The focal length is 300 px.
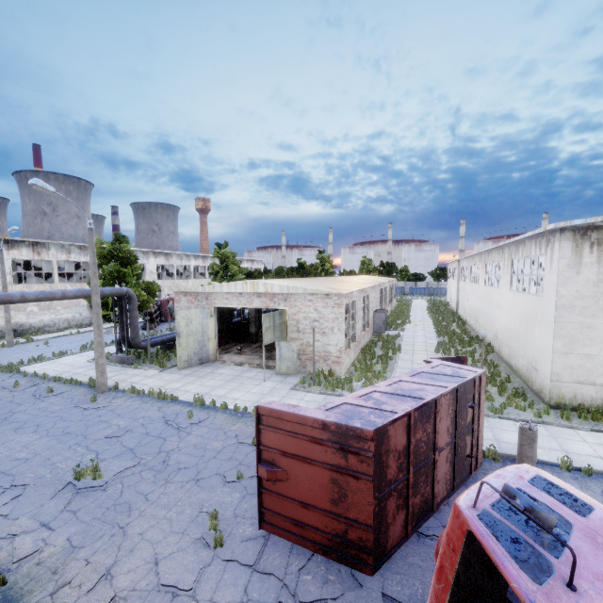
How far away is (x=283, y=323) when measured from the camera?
61.4 feet

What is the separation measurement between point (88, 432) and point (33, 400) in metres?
5.86

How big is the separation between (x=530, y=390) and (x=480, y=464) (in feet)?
29.2

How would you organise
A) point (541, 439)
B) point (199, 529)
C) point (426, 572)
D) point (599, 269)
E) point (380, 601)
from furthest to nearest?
point (599, 269) > point (541, 439) > point (199, 529) > point (426, 572) > point (380, 601)

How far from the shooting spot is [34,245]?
31906mm

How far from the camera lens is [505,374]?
18.1 metres

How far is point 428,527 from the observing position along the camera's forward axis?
23.8ft

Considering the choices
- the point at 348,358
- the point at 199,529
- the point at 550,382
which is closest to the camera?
the point at 199,529

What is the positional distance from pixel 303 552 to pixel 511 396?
13087 mm

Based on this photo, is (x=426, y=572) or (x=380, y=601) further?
(x=426, y=572)

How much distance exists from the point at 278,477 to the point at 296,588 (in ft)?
6.34

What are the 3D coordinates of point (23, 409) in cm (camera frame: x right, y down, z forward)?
(-1299, 503, 1407)

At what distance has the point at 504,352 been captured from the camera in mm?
20422

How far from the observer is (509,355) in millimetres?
19375

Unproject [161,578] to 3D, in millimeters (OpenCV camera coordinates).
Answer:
(-2812, 5557, 6059)

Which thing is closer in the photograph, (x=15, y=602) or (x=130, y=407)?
(x=15, y=602)

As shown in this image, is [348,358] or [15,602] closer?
[15,602]

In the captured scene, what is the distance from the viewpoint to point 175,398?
48.4 feet

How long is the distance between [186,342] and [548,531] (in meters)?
19.3

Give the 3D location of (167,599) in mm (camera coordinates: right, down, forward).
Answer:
(-2554, 5672, 5734)

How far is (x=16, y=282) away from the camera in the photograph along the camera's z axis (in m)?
32.9

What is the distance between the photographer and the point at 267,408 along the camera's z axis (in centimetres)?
683

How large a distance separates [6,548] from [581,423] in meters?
18.8
